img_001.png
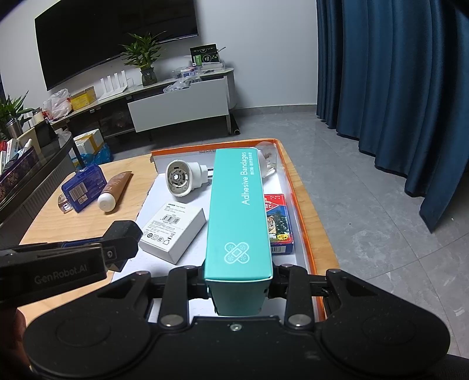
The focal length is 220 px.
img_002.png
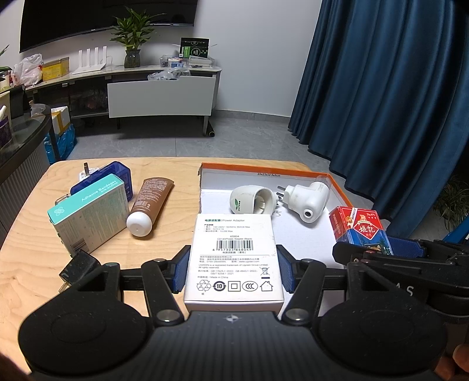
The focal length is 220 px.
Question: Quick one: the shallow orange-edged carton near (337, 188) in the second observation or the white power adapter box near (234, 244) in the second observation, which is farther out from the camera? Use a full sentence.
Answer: Between the white power adapter box near (234, 244) in the second observation and the shallow orange-edged carton near (337, 188) in the second observation, the greater distance from the camera belongs to the shallow orange-edged carton.

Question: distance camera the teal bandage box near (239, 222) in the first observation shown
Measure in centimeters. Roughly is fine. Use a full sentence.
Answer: The depth of the teal bandage box near (239, 222) in the first observation shown is 10 centimeters.

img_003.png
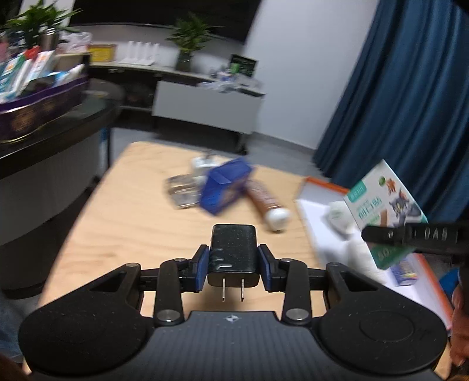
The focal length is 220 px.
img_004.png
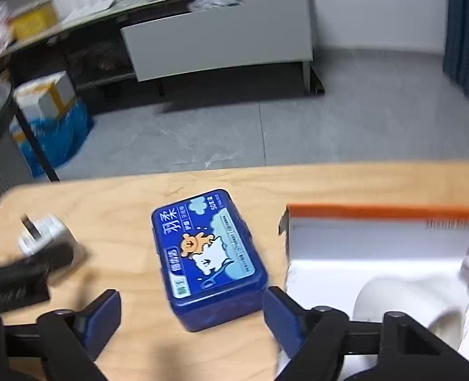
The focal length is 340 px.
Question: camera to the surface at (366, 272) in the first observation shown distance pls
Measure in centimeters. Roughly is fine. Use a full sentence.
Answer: Seen from the camera, the surface at (366, 272) in the first observation shown lies at a depth of 62 centimeters.

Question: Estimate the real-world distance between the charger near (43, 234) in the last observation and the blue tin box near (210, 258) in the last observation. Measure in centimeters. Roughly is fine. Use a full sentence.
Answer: The Euclidean distance from the charger near (43, 234) in the last observation to the blue tin box near (210, 258) in the last observation measures 13 centimeters.

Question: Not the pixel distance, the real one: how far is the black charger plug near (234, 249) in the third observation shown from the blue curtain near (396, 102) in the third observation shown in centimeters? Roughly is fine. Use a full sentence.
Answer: A string stretched from the black charger plug near (234, 249) in the third observation shown to the blue curtain near (396, 102) in the third observation shown would measure 162 centimeters.

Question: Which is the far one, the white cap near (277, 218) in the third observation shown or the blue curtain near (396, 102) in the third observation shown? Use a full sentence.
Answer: Of the white cap near (277, 218) in the third observation shown and the blue curtain near (396, 102) in the third observation shown, the one sitting further away is the blue curtain.

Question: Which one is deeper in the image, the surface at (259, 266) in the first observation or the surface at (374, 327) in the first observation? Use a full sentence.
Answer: Ranking the surface at (374, 327) in the first observation and the surface at (259, 266) in the first observation by depth, the farther comes out as the surface at (259, 266) in the first observation.

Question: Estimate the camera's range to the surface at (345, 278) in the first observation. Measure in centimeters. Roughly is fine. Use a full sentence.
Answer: The surface at (345, 278) in the first observation is at a depth of 8 centimeters.

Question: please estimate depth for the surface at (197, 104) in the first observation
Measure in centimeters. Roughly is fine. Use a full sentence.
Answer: The surface at (197, 104) in the first observation appears at a camera distance of 119 centimeters.

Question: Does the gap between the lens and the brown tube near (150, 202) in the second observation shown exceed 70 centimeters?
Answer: no

